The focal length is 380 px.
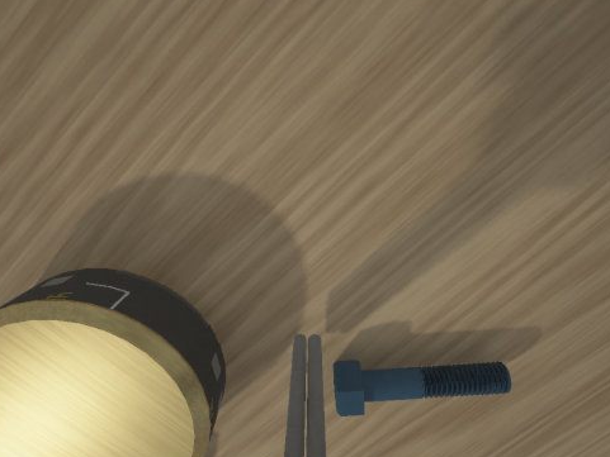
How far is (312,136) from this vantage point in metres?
0.13

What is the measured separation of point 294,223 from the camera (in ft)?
0.44

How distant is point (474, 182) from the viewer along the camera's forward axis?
131 mm

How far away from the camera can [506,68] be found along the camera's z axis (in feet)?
0.40

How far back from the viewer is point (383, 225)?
0.14 m

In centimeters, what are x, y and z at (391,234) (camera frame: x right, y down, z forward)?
(3.2, 0.3, 13.6)

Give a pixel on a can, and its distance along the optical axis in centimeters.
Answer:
(85, 394), 11.2 centimeters

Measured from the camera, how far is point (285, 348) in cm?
14.8

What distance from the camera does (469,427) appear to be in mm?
159

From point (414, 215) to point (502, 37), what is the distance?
61 mm

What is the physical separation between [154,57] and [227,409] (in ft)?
0.44

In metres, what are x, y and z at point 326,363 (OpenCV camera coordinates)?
(0.009, 0.055, 0.150)

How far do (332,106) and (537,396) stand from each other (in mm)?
146

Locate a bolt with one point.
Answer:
(414,382)

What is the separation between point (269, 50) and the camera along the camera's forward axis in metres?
0.12

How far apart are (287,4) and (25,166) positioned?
0.330 ft
